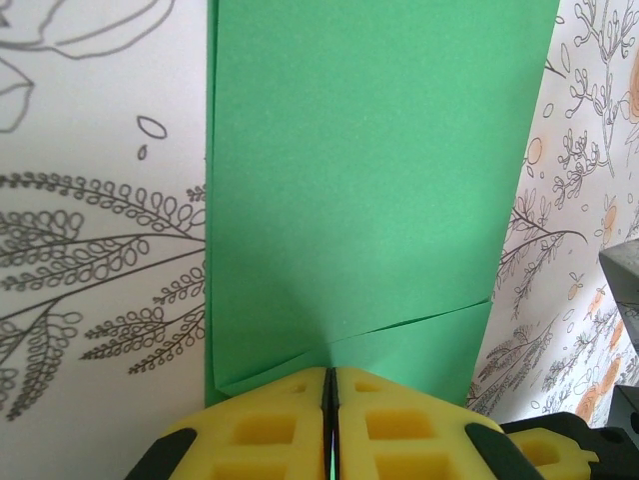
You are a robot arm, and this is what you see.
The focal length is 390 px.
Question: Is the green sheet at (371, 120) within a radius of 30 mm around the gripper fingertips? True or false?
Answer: false

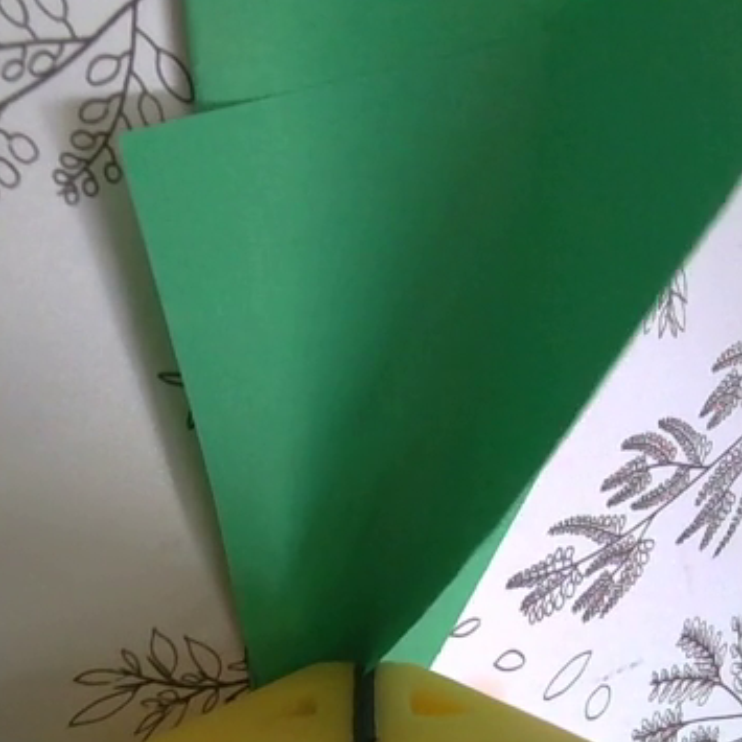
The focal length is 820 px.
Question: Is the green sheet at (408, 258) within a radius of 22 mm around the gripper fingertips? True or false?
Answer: false

